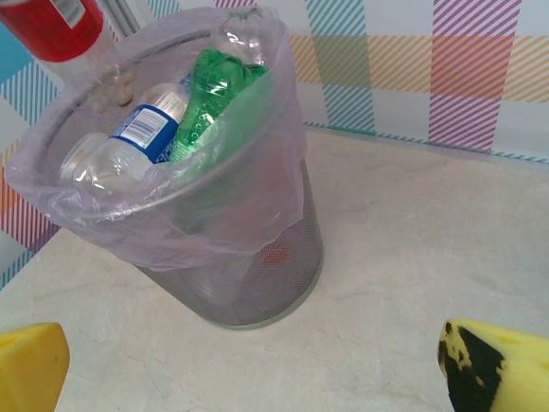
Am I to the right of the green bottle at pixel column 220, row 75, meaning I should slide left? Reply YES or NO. YES
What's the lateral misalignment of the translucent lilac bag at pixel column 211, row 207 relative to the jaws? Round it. Left by 3 cm
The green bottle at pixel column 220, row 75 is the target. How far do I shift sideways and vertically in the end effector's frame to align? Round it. Left by 2 cm; up by 4 cm
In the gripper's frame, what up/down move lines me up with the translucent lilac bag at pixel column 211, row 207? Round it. Down by 5 cm
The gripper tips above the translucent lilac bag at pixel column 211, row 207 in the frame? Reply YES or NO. NO
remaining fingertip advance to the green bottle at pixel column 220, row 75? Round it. About 21 cm
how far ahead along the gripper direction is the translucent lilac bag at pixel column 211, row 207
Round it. About 17 cm
